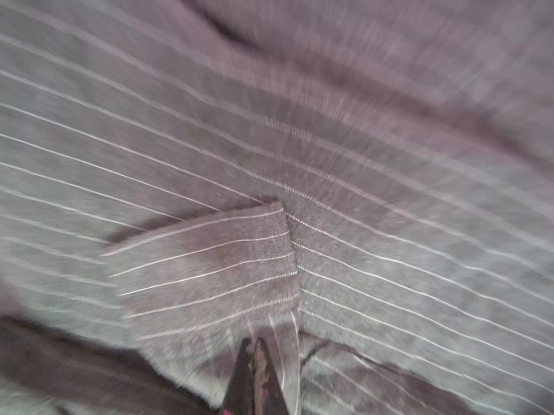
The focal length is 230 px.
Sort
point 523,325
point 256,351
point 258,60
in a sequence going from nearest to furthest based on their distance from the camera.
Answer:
1. point 256,351
2. point 258,60
3. point 523,325

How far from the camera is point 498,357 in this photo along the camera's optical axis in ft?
0.48

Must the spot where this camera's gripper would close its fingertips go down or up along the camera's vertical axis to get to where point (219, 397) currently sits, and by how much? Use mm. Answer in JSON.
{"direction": "down", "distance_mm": 44}

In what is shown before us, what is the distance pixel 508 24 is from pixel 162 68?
0.15 m

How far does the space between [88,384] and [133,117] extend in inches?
5.71

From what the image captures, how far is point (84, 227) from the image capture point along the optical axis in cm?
11.9

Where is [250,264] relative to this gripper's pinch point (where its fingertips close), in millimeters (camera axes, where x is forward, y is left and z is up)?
(33, 5, 25)

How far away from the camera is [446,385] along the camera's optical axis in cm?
15.1

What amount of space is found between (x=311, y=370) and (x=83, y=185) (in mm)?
165

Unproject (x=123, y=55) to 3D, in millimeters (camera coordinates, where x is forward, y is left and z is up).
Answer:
(103, 71, 65)

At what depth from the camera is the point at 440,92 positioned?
115 mm

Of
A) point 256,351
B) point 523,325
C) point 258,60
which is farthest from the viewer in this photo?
point 523,325

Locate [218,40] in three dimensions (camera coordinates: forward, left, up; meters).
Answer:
(0.105, 0.027, 0.070)

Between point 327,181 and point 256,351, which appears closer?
point 256,351

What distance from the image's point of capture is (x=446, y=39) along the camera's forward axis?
0.11m

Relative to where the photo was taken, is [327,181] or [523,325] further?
[523,325]

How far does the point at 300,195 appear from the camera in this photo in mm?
122

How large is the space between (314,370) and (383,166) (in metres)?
0.12

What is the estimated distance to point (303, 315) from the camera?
0.14 metres

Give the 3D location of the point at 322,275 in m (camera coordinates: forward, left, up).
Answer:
(0.133, -0.024, -0.036)

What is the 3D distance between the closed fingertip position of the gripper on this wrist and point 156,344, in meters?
0.06

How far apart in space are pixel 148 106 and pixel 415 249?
0.15 meters

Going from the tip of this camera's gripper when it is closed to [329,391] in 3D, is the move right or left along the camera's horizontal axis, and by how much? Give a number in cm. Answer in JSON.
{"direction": "right", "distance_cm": 4.2}

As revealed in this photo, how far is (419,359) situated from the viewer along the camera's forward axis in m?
0.15

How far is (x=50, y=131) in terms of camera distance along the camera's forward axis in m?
0.11

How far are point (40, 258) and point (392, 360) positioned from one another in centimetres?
21.9
